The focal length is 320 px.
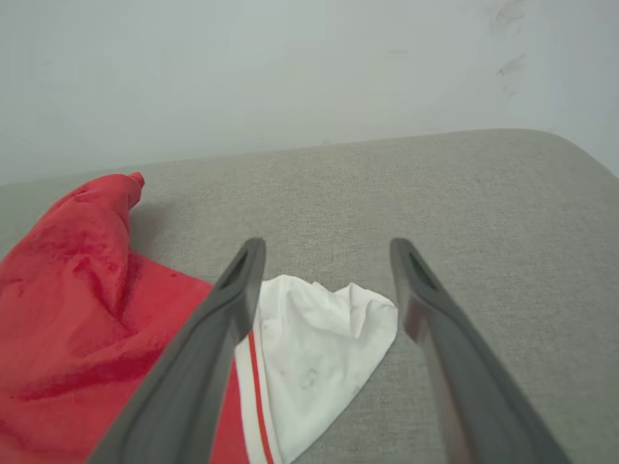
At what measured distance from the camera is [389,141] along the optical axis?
0.441 metres

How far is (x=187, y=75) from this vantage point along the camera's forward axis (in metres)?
0.579

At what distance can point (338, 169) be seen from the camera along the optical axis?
390 mm

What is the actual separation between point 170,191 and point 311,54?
347 mm

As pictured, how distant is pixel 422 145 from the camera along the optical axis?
1.368 feet

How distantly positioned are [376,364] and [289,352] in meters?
0.059

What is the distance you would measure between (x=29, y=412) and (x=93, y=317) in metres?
0.073

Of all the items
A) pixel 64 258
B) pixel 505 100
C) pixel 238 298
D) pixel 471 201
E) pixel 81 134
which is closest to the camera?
pixel 238 298

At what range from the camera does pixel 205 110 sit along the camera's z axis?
62.2cm

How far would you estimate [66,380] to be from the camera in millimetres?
220

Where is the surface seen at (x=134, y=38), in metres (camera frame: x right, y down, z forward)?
(-0.305, -0.337, 0.542)

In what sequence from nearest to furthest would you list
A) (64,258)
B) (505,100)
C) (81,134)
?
1. (64,258)
2. (505,100)
3. (81,134)

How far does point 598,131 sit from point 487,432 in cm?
82.5

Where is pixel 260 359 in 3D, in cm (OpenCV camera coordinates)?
(-3.2, 8.4, 20.8)

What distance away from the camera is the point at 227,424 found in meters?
0.191

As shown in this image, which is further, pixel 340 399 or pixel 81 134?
pixel 81 134

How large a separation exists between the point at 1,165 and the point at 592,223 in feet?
3.603

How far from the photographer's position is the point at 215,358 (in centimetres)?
6.9

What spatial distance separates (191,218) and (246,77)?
0.353m

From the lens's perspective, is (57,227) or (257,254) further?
(57,227)

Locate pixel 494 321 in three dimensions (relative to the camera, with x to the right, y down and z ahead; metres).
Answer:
(0.133, 0.065, 0.218)

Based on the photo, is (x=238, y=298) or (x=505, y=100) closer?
(x=238, y=298)

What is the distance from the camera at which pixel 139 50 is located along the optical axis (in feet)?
1.821
